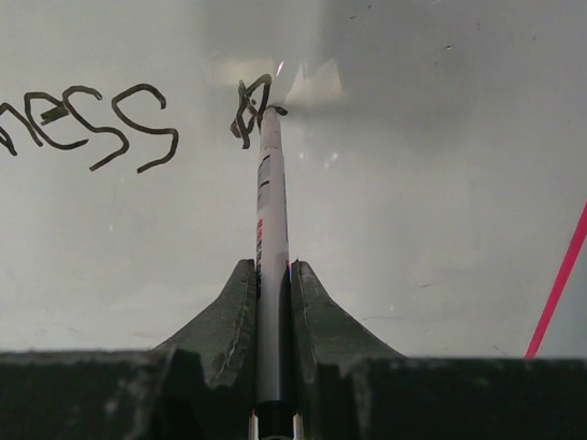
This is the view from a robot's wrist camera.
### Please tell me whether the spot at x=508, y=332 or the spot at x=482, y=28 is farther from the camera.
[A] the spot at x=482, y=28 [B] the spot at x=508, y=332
B

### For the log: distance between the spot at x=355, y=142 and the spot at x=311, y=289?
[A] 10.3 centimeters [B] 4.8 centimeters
A

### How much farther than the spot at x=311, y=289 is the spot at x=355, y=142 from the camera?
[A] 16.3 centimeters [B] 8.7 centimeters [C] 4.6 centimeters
B

